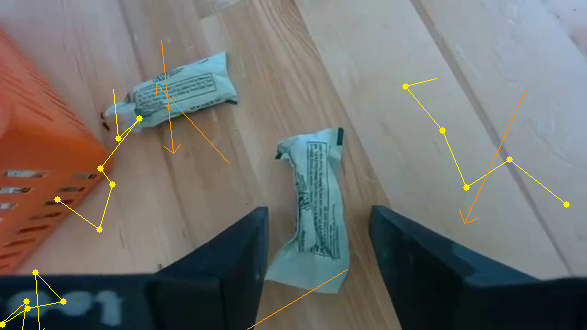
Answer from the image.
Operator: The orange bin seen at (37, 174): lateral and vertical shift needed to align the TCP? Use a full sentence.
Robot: The end effector points straight at the orange bin seen at (37, 174) after shifting 94 mm left and 21 mm up.
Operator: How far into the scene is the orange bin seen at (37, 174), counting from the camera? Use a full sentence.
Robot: The range from the camera to the orange bin seen at (37, 174) is 95 mm.
